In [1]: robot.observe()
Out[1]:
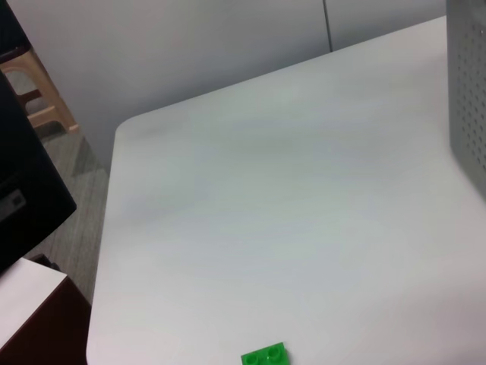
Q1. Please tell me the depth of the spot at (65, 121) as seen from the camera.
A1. around 223 cm

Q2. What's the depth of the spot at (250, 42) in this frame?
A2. around 64 cm

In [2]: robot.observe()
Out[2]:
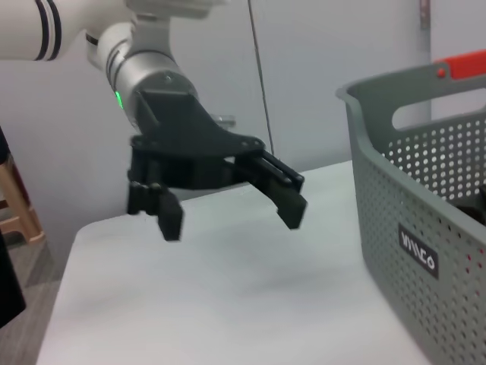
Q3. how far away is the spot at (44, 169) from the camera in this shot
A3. around 70 cm

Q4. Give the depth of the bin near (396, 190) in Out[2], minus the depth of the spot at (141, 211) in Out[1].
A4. -14 cm

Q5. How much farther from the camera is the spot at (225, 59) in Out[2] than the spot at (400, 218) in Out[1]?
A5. 30 cm

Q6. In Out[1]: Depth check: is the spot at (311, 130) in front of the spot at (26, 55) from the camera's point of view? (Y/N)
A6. Y

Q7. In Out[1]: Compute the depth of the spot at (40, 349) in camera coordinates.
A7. around 71 cm

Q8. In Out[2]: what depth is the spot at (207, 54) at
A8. around 67 cm

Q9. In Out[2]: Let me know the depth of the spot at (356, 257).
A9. around 51 cm

